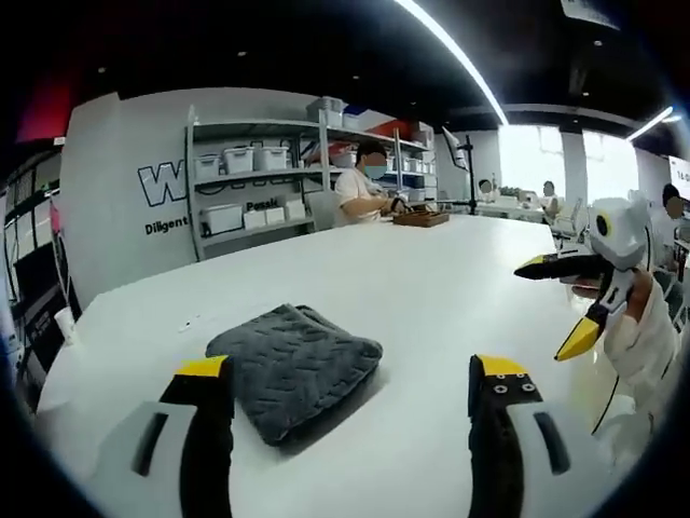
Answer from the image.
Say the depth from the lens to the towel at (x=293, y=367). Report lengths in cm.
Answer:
That's 22.8 cm.
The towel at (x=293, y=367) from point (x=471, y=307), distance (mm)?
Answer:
Somewhere around 340 mm.
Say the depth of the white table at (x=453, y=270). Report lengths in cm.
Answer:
Estimated at 58.6 cm.
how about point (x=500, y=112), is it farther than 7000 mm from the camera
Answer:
no
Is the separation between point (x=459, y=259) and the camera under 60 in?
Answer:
yes
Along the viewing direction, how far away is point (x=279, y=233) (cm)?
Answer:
Looks like 253.8 cm.
